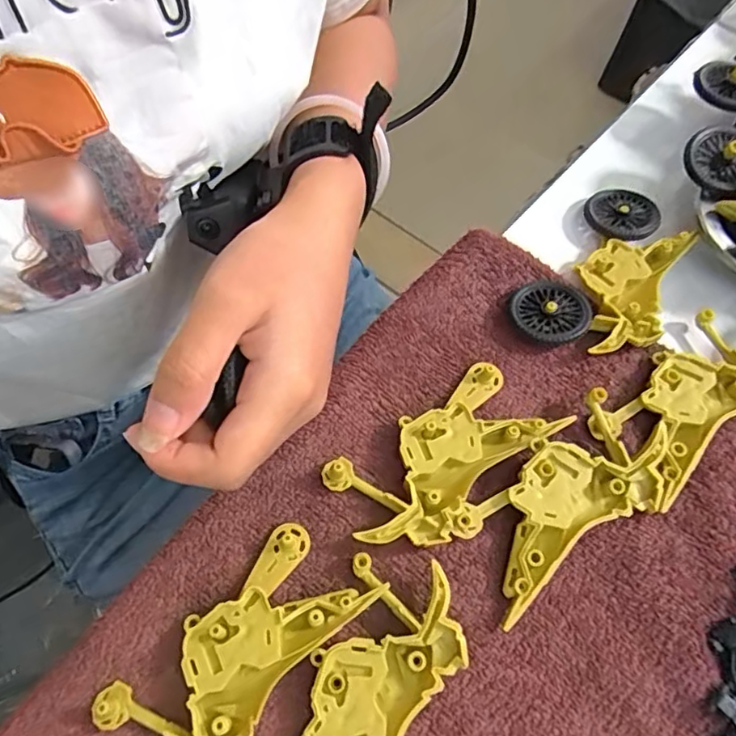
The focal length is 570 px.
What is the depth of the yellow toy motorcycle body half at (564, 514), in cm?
23.9
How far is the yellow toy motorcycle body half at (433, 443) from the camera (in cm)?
24.6
